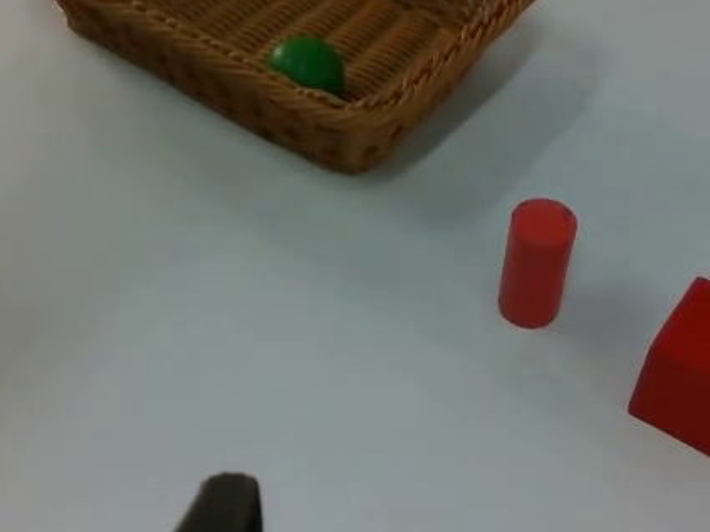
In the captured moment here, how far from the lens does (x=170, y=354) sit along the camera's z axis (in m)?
0.48

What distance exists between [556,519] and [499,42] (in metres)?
0.32

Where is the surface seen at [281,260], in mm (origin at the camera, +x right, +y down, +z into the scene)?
(-38, -3, 519)

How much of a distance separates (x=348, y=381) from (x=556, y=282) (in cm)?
10.5

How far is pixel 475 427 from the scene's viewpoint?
17.85 inches

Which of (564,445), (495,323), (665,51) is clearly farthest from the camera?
(665,51)

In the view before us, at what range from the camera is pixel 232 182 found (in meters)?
0.56

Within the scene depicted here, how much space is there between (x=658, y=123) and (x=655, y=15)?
10.3cm

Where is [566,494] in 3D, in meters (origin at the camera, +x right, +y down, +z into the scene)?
(0.088, 0.095, 0.433)

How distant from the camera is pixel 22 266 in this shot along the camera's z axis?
51.6 cm

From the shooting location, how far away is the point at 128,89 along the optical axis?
0.61m

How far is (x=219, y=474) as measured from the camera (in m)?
0.44

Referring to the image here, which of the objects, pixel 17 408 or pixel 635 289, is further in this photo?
pixel 635 289

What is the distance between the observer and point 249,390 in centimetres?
46.6

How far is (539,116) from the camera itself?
0.59 meters

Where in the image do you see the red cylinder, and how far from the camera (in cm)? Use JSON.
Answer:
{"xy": [537, 262], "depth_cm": 45.6}

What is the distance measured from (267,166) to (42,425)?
0.19 meters

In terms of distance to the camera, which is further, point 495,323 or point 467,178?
point 467,178
